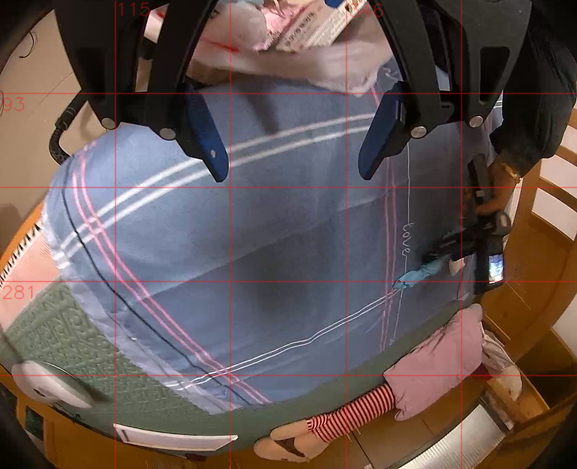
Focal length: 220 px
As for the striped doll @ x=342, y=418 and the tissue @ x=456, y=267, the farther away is the striped doll.
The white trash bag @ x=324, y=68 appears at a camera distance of 5 inches.
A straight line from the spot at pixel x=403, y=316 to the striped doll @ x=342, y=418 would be 26 inches long.
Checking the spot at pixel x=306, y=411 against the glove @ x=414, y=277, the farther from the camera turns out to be the spot at pixel x=306, y=411.
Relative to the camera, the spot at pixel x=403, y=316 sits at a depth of 18 inches.
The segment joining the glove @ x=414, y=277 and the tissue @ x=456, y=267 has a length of 6 inches.
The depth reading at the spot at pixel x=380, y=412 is 28 inches.
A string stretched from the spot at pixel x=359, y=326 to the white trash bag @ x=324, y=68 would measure 17 inches.
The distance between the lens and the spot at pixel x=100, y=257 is 7 inches.
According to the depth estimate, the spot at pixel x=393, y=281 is 14 inches from the camera.
